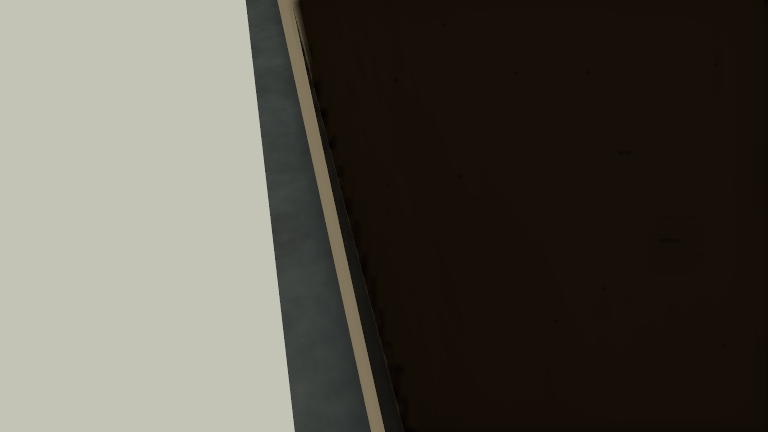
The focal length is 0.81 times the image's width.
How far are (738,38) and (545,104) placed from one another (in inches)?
2.86

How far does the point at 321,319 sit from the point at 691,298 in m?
1.295

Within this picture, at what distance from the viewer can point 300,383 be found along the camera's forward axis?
125.4 centimetres

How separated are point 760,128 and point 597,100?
47 mm

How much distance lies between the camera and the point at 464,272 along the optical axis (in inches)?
11.91

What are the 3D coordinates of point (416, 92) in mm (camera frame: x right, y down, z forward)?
(17, -64, 325)

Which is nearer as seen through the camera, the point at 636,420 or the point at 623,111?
the point at 623,111

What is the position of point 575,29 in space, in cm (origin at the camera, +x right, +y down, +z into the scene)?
(4.1, -4.0, 13.3)

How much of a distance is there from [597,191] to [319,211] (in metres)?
1.530

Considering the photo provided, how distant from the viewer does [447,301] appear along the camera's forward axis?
370mm

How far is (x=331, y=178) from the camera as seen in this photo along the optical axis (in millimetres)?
1757

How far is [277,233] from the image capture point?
5.262 feet

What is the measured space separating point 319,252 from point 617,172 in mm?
1426

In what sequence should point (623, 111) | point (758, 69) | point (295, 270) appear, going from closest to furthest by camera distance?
point (758, 69) < point (623, 111) < point (295, 270)

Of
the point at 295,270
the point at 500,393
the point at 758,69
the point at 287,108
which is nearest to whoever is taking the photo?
the point at 758,69

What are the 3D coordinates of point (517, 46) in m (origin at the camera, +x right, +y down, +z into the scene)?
(0.036, -0.046, 0.168)

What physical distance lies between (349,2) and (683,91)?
477mm

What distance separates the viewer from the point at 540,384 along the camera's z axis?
216 mm

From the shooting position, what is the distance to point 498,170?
21.0cm

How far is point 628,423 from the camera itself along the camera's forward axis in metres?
0.149

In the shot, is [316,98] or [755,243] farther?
[316,98]

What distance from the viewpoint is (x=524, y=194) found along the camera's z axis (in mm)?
189

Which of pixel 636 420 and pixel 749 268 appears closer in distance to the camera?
pixel 749 268
